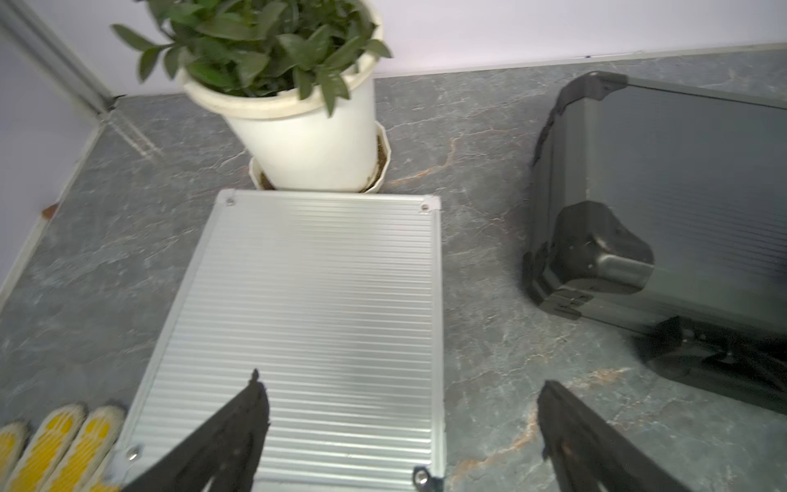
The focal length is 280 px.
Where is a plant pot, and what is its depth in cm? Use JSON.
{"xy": [312, 151], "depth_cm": 24.3}
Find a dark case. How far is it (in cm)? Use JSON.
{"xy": [660, 169], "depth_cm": 20.3}
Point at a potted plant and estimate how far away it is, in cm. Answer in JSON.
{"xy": [274, 64], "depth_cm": 18.1}
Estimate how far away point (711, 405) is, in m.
0.228
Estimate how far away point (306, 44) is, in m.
0.165
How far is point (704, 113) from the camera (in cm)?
23.1
